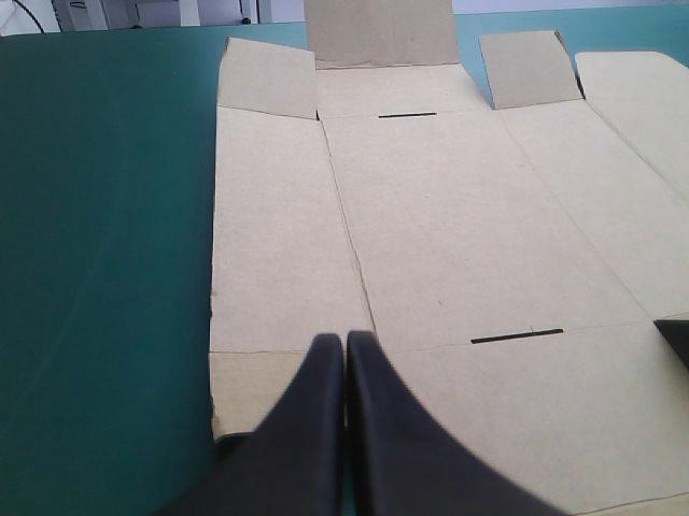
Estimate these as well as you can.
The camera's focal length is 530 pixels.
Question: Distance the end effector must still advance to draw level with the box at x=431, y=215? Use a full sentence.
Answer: Along the gripper's pointing direction, the box at x=431, y=215 lies ahead of the fingertips by 269 mm.

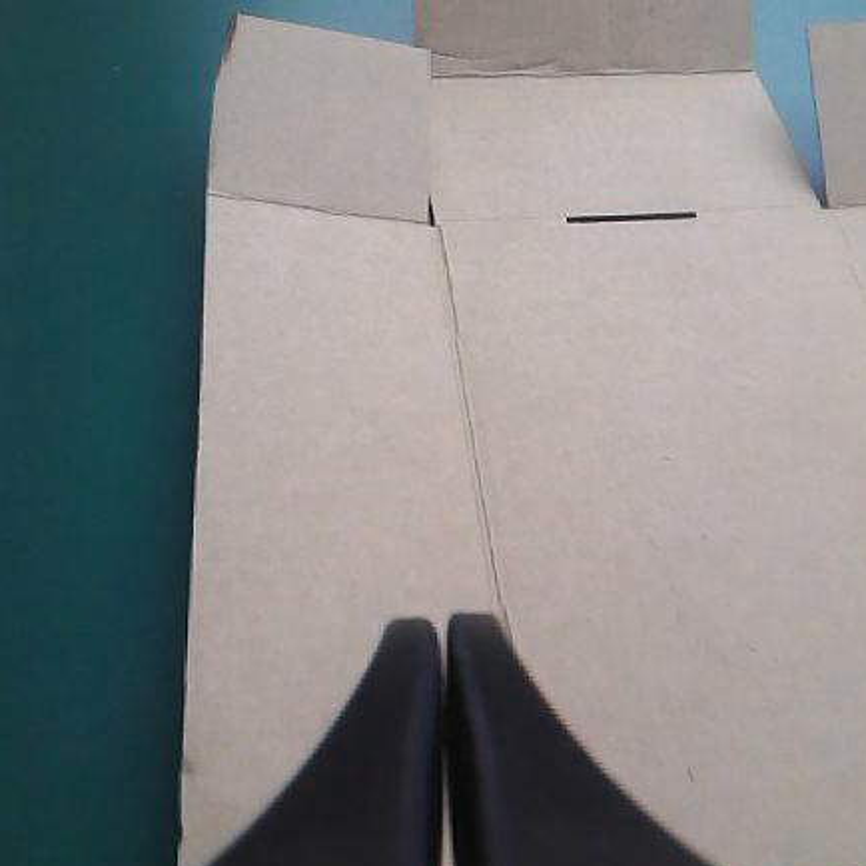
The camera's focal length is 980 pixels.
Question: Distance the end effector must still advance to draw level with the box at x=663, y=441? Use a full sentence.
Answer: Along the gripper's pointing direction, the box at x=663, y=441 lies ahead of the fingertips by 223 mm.

